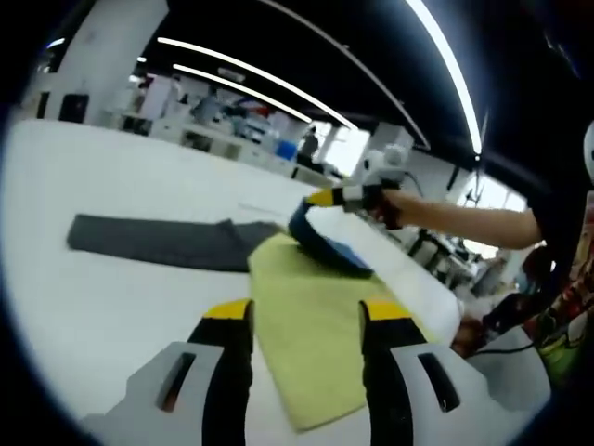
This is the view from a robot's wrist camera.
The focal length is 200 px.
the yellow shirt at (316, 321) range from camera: 25.4 cm
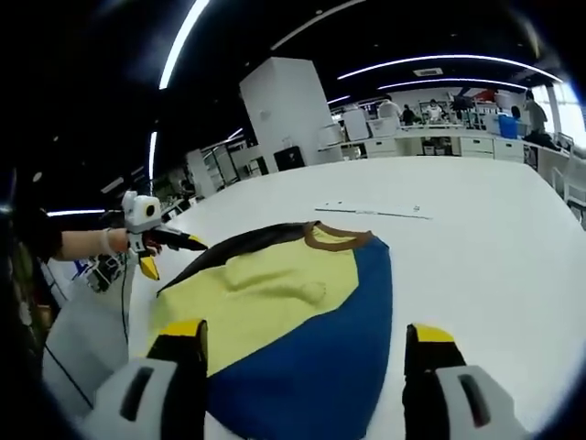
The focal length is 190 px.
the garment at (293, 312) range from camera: 21.9 cm
